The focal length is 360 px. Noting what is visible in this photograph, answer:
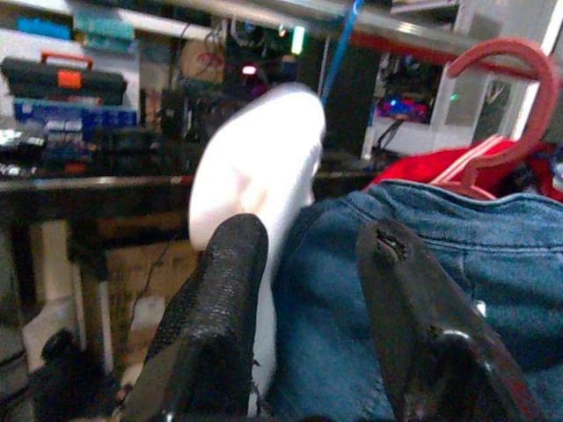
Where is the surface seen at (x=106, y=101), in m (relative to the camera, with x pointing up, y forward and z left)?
(0.298, 0.974, 0.489)

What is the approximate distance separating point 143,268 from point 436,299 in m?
1.049

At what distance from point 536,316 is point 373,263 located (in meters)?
0.141

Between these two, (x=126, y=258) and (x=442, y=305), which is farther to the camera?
(x=126, y=258)

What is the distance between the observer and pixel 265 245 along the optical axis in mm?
90

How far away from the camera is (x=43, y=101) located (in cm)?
87.8

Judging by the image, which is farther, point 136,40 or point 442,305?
point 136,40

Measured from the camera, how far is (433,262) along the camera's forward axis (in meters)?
0.074

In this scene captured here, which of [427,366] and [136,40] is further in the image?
[136,40]

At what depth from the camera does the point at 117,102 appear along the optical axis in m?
0.992

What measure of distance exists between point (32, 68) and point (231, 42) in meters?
0.518

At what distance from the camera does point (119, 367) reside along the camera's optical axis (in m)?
1.028

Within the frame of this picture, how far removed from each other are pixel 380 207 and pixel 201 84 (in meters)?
0.872

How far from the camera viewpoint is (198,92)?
35.65 inches

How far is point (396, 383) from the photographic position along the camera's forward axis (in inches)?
2.73

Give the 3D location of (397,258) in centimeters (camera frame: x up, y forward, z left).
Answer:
(-1.0, 7.5, -2.4)

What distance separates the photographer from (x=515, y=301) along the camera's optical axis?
0.585ft
